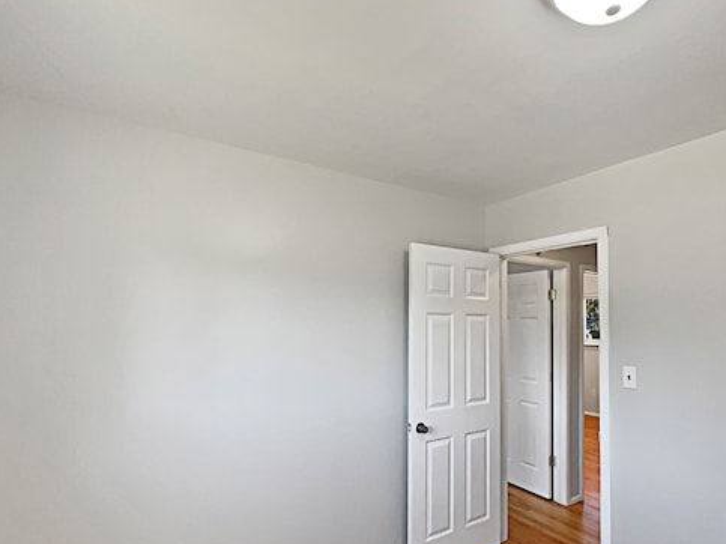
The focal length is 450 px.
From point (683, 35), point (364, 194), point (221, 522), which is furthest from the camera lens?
point (364, 194)

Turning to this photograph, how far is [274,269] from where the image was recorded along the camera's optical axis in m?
2.37

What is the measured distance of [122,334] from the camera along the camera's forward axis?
1.99 meters

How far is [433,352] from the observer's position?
2686mm

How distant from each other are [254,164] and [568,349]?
287 centimetres

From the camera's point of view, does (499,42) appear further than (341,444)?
No

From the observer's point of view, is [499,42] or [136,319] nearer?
[499,42]

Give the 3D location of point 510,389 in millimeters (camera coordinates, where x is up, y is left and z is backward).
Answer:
(-1112, -1396, -4075)

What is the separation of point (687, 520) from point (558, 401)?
1731 mm

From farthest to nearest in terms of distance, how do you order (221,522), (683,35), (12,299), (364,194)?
(364,194), (221,522), (12,299), (683,35)

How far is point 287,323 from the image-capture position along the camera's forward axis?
7.80ft

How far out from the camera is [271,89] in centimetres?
173

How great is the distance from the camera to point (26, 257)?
72.8 inches

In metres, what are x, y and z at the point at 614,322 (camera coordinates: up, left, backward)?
(-0.27, -1.35, -2.28)

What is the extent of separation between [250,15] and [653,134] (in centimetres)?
176

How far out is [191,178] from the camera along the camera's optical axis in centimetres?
219

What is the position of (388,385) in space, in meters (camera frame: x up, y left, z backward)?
(-0.69, -0.16, -2.68)

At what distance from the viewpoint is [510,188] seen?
2787mm

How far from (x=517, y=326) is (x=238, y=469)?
276 centimetres

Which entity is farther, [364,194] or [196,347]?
[364,194]

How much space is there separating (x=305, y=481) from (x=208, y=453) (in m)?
0.55

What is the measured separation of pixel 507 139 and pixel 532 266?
6.75ft

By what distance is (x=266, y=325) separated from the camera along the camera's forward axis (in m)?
2.32
